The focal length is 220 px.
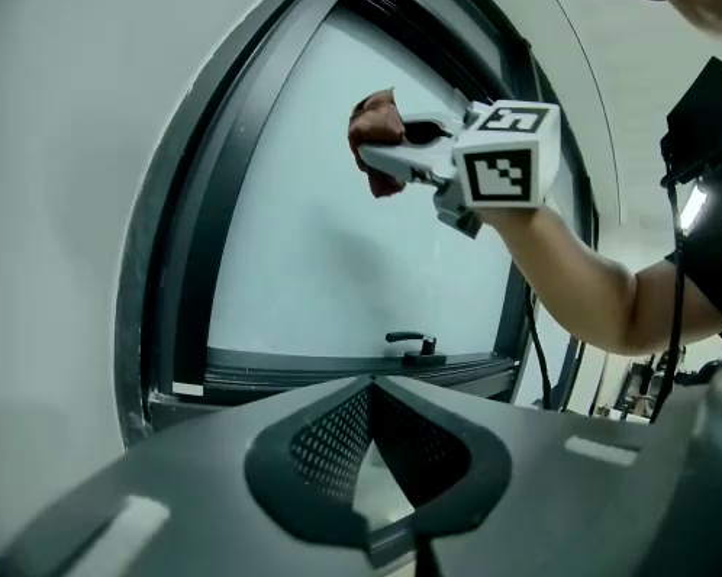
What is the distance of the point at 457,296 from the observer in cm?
53.5

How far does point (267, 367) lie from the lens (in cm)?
28.8

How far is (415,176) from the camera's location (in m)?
0.203

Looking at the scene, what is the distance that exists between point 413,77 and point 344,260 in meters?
0.485

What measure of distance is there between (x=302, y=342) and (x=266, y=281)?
0.117 metres

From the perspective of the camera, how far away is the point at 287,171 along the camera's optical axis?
0.308 metres

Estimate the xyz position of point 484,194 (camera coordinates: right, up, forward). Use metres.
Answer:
(0.106, 0.080, 0.161)

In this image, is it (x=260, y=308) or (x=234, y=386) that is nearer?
(x=234, y=386)

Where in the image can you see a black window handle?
(419, 345)

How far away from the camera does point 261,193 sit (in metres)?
0.296

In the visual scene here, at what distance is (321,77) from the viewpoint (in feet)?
0.971

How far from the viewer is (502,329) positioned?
2.175 feet

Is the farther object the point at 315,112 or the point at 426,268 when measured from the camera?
the point at 426,268

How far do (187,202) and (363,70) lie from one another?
425 millimetres

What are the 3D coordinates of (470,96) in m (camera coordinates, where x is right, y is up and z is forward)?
(0.312, 0.555, 0.454)

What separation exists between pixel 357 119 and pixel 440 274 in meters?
0.381

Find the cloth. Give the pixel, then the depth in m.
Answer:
(377, 135), 0.197 m

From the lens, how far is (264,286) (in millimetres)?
320

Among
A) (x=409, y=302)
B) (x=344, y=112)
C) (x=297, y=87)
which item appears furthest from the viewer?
(x=409, y=302)
